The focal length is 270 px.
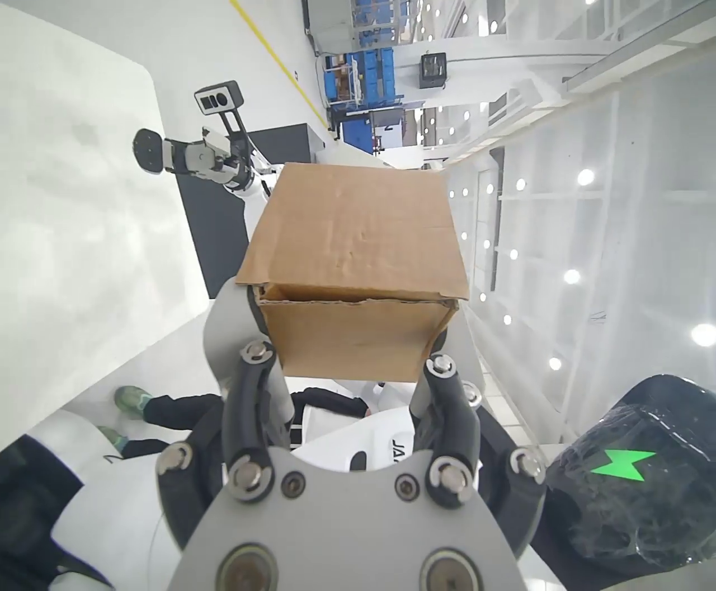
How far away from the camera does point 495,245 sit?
9763mm

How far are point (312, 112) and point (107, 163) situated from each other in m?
5.497

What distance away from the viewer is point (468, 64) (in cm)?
649.2

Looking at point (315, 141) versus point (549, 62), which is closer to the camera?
point (315, 141)

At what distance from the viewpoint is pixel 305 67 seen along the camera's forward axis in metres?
4.593

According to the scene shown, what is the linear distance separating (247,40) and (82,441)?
3391 millimetres

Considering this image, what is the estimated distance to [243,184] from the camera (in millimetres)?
466

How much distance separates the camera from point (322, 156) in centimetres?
123.3

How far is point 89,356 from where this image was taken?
43.5 centimetres

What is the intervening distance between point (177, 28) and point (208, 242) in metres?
1.458

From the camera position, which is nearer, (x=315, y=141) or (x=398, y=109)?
(x=315, y=141)

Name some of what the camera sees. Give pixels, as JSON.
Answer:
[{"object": "carton", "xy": [352, 263]}]

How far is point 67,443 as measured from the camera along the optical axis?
2.158ft

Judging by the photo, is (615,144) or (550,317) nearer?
(615,144)

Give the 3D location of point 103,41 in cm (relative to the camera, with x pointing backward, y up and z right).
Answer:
(-105.0, 116.9, -111.5)

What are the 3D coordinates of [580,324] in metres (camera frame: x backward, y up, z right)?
(-7.123, -0.707, 6.425)

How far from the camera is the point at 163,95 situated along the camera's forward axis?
4.713 ft

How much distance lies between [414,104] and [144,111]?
854.9 cm
